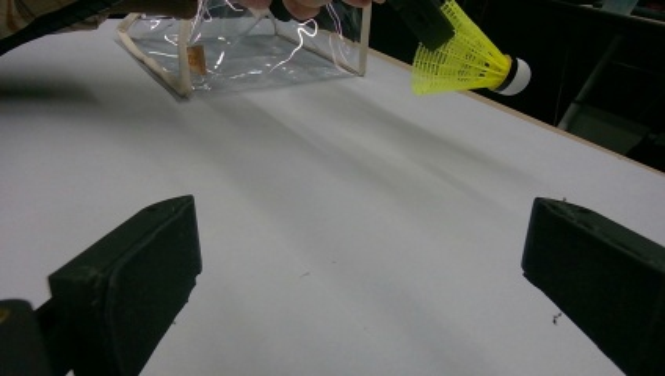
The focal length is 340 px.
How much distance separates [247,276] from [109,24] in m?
0.522

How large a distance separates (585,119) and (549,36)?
0.390m

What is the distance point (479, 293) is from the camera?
19.2 cm

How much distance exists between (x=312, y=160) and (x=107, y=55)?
0.307 metres

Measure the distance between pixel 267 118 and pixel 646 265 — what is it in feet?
1.004

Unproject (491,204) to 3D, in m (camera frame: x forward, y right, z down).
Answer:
(0.268, 0.126, 0.013)

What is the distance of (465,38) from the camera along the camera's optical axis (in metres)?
0.247

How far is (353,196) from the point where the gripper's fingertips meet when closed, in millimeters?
137

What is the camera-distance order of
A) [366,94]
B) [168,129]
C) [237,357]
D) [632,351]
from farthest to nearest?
[366,94] → [168,129] → [237,357] → [632,351]

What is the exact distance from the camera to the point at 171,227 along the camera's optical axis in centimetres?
7.3

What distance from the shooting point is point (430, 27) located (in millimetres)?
248

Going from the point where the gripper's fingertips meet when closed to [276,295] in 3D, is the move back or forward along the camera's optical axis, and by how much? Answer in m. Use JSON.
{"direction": "forward", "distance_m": 0.059}

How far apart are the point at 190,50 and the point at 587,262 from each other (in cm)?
38.6

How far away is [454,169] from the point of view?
0.303 meters

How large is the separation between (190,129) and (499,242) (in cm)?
25.9

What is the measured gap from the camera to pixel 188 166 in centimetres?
24.8

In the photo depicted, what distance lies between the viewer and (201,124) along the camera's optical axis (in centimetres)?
30.2

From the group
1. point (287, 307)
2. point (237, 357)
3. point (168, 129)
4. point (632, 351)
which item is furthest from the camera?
point (168, 129)

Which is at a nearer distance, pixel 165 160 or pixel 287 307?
pixel 287 307

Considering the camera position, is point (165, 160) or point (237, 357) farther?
point (165, 160)

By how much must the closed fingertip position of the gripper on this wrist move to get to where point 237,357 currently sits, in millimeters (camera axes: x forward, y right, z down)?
(31, -49, 66)

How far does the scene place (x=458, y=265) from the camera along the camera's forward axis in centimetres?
20.8

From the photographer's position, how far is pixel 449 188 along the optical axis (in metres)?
0.277

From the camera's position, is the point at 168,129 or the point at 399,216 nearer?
the point at 399,216

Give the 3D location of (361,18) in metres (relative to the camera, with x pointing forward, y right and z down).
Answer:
(0.444, 0.039, -0.222)

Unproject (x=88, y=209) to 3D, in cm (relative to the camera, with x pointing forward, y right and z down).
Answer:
(19.9, -14.3, 1.3)

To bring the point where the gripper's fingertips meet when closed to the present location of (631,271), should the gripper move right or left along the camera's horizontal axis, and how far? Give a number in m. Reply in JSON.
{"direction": "right", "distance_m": 0.048}
